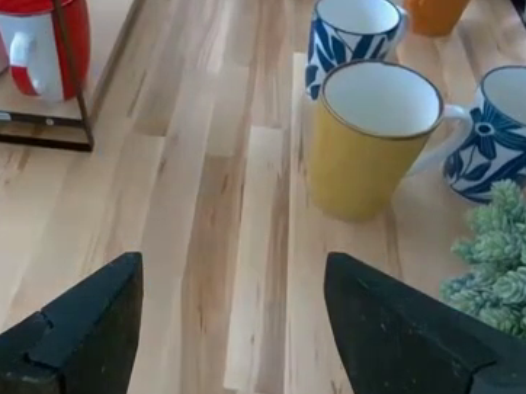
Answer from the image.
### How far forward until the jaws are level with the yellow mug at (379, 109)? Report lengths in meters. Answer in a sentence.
Depth-wise, along the approach, the yellow mug at (379, 109) lies in front of the fingers by 0.308 meters.

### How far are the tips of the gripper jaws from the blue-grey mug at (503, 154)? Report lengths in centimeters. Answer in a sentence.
Distance from the claw tips to the blue-grey mug at (503, 154) is estimated at 37.7 centimeters.

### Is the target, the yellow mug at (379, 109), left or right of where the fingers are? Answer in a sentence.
Horizontally, the yellow mug at (379, 109) is offset from the gripper to the right.

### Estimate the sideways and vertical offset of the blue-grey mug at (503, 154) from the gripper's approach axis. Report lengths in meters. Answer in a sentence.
To center the blue-grey mug at (503, 154) on the tool axis, the gripper moves 0.245 meters to the right and 0.048 meters down.

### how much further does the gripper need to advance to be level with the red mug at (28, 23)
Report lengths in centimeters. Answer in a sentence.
The approach-axis offset between the TCP and the red mug at (28, 23) is 30.4 centimeters.

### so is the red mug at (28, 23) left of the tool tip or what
yes

